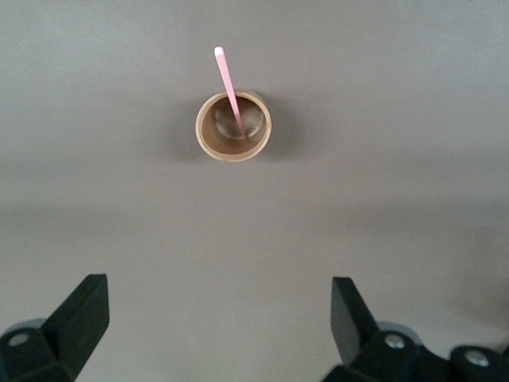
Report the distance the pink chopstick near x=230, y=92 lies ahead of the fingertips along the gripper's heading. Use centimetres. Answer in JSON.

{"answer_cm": 23.7}

